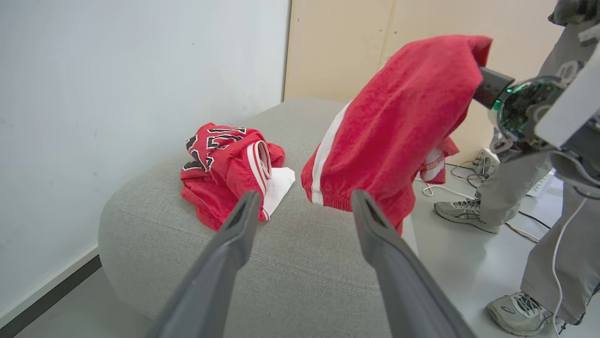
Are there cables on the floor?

Yes, there are some cables on the floor.

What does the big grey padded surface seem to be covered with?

Grey woven fabric

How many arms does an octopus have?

An octopus has eight arms.

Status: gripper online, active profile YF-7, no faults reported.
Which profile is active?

The active profile is YF-7.

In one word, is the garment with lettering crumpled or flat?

Crumpled

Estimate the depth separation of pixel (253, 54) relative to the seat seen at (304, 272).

by 30.5 in

